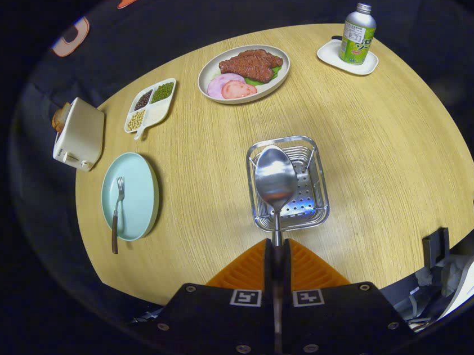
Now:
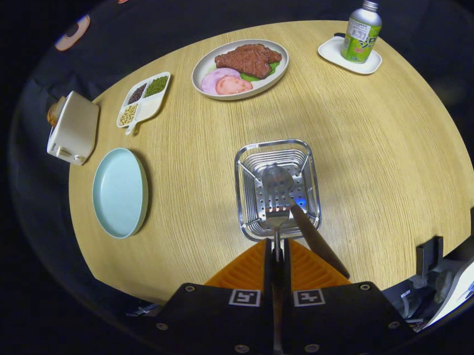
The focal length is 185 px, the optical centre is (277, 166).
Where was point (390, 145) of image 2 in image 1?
[391, 142]
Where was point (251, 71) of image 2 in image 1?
[255, 75]
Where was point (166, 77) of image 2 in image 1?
[172, 83]
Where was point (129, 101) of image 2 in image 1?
[136, 107]
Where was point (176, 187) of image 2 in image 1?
[187, 188]
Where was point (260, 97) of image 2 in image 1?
[265, 100]
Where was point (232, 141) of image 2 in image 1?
[240, 142]
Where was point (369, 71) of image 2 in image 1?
[367, 71]
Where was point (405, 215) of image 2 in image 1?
[409, 207]
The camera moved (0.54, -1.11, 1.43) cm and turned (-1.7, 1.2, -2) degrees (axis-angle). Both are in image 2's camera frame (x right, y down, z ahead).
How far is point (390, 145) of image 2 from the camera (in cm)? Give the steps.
In image 1: (391, 142)
Lens distortion: too large to triangulate
Estimated depth ≈ 27.4 cm
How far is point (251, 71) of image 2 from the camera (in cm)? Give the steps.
In image 1: (255, 75)
Lens distortion: too large to triangulate
Estimated depth ≈ 31.4 cm
